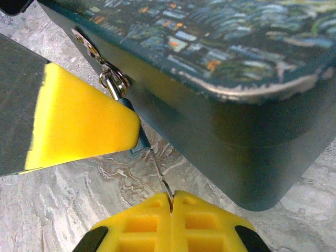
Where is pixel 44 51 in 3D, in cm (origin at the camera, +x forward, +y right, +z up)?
(35.2, -21.5, 12.8)

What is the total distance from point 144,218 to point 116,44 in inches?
2.38

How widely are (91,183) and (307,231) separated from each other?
148 mm

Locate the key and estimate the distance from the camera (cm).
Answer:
(166, 184), 13.4 cm

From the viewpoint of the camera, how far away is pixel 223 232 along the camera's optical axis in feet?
0.198

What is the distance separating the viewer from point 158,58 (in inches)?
2.08

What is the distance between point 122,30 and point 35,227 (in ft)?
0.616

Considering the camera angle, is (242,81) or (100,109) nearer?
(242,81)

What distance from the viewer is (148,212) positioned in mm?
73

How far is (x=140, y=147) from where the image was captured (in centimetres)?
9.8

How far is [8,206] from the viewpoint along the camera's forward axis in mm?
203

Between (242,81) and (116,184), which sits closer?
(242,81)

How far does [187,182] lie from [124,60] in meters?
0.088

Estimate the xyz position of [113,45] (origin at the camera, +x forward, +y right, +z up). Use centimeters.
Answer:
(7.0, -1.9, 2.8)

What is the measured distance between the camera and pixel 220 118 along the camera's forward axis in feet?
0.147

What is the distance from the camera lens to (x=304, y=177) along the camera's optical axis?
4.10 inches

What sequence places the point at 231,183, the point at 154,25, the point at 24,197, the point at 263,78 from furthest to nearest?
the point at 24,197, the point at 231,183, the point at 154,25, the point at 263,78

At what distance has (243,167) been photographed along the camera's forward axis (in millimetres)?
61
